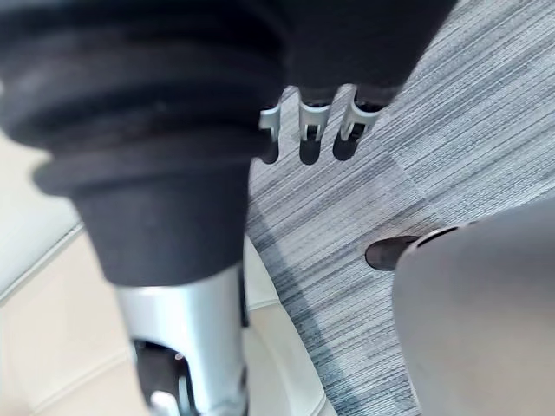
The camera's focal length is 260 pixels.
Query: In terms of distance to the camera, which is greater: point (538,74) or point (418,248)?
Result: The more distant is point (538,74).
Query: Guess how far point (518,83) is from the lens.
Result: Around 19.1 in.
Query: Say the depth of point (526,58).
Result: Around 19.0 in.
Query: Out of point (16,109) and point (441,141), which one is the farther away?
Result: Point (441,141) is deeper.
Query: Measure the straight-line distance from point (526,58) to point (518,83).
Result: About 2.1 in apart.
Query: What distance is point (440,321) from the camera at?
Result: I'd say 5.4 in.
